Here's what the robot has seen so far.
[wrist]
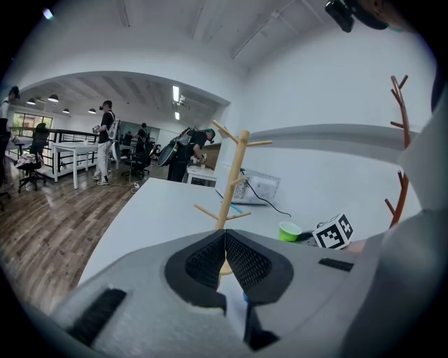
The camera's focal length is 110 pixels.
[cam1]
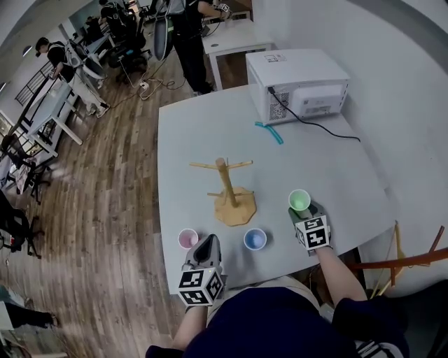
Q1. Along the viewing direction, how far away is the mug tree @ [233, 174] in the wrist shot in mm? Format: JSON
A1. {"estimate_mm": 228}

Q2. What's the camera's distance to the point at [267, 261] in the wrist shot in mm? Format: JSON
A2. {"estimate_mm": 53}

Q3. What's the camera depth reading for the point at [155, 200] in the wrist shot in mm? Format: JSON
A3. {"estimate_mm": 460}

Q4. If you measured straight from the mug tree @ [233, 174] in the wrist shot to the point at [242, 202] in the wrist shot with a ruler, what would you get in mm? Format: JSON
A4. {"estimate_mm": 523}

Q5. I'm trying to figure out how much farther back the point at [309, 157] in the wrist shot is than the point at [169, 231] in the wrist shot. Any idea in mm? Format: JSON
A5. {"estimate_mm": 452}

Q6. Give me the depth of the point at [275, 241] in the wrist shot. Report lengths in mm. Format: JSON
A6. {"estimate_mm": 72}

